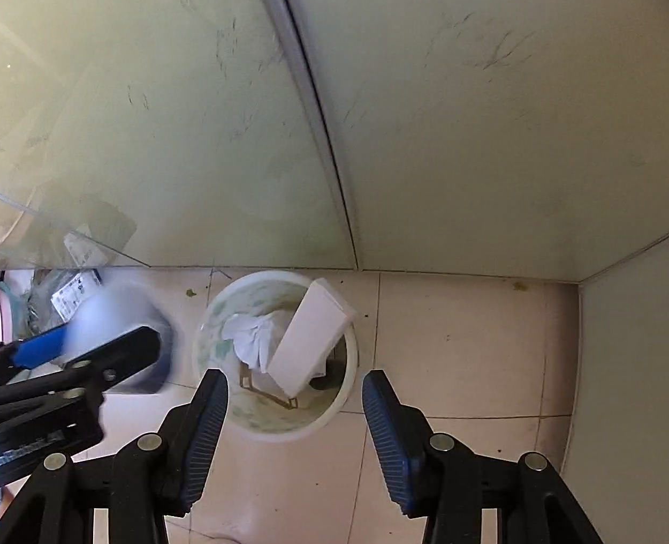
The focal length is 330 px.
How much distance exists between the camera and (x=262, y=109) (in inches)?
5.15

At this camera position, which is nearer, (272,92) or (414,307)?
(272,92)

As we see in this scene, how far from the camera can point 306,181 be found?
7.63 inches

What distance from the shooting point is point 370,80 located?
0.11 metres

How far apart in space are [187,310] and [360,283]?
306 millimetres

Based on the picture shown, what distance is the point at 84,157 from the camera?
0.15 m

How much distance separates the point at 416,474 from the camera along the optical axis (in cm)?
6.5

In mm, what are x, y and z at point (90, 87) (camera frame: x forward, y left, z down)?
(98, 103, -85)

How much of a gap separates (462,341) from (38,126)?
0.51 meters

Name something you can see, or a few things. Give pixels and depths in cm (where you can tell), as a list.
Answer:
- plain wall [650,372]
- round white trash bin [216,318]: 34.7 cm
- white box [310,334]

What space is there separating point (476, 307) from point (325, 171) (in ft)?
1.17

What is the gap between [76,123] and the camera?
11.8 centimetres

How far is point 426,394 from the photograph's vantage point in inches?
16.87

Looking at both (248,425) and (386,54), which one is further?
(248,425)

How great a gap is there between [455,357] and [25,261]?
0.78 metres

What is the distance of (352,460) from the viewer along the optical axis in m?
0.45

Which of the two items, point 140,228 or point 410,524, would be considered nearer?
point 140,228

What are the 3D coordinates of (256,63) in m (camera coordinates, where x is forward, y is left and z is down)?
(0.104, 0.026, -0.079)
